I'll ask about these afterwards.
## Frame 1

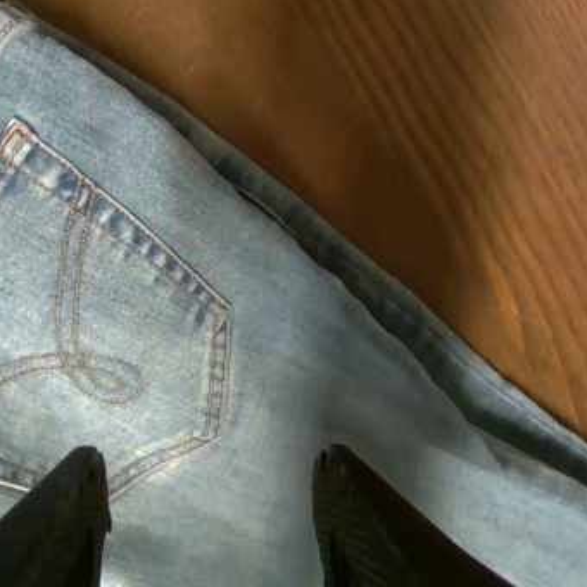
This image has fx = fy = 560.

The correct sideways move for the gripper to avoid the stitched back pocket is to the right.
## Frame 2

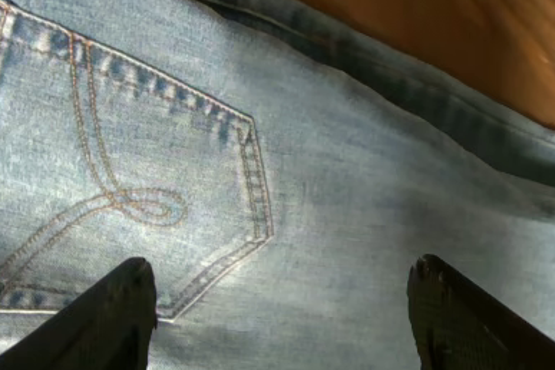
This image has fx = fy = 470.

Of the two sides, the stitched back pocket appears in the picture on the left.
